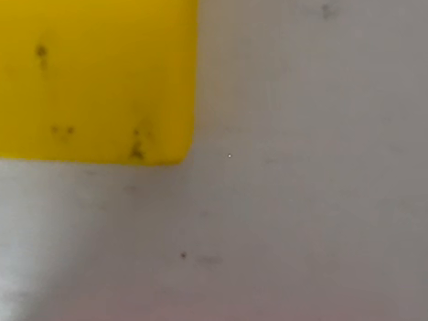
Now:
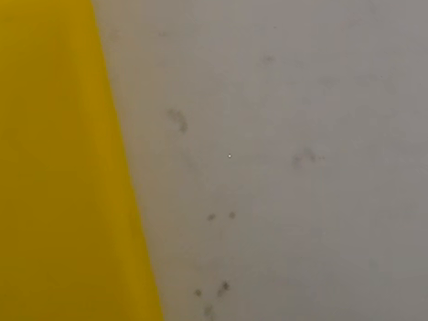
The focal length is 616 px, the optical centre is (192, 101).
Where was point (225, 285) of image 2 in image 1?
out of view
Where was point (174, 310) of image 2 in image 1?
out of view
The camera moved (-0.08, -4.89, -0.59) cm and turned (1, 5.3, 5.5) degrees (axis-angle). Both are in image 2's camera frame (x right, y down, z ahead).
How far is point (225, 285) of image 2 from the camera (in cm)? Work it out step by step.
Same point in image 1: out of view, so can't triangulate
Estimated depth ≈ 9.7 cm
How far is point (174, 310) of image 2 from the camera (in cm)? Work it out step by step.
Same point in image 1: out of view, so can't triangulate
Estimated depth ≈ 9.8 cm
